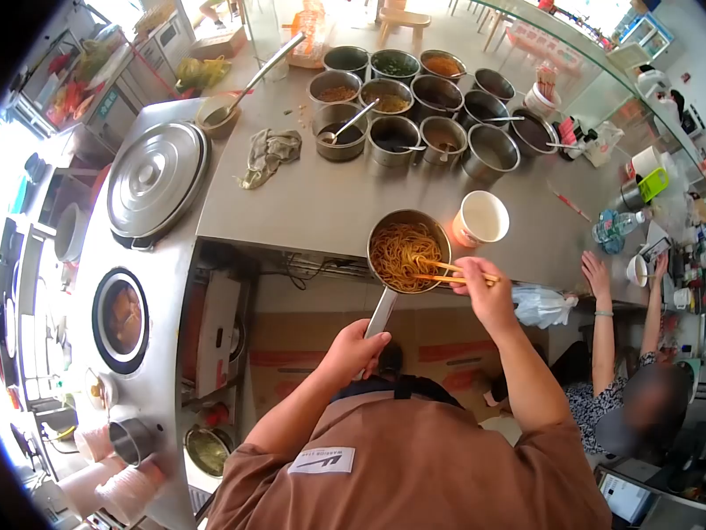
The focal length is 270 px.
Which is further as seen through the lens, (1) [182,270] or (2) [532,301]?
(2) [532,301]

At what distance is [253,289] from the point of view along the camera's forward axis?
1328 millimetres

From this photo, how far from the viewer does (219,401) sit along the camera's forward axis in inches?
46.14

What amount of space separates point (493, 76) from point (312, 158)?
66.4cm

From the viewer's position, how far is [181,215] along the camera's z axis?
26.33 inches

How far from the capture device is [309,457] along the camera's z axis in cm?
24.7

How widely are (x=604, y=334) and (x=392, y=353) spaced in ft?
2.991

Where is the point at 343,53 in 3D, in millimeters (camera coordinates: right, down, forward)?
(-50, -650, 657)

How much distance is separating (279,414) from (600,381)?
0.895 metres

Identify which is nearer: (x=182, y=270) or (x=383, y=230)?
(x=383, y=230)

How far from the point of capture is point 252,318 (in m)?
1.346

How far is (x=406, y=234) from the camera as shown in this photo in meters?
0.558

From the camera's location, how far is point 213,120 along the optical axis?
71.3 centimetres

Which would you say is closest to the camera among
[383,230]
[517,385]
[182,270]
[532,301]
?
[517,385]

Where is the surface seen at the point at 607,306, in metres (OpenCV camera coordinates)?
(0.774, 0.124, 0.555)

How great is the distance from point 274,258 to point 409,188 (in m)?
0.671

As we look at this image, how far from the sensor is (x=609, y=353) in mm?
513

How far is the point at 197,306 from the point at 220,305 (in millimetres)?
94

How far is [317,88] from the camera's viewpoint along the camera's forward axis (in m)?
0.697

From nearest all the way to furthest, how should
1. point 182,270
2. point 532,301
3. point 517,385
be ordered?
1. point 517,385
2. point 182,270
3. point 532,301

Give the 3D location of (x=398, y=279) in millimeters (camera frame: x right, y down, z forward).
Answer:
(87, 28, 526)

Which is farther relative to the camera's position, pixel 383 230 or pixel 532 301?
pixel 532 301

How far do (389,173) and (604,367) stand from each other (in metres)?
0.908
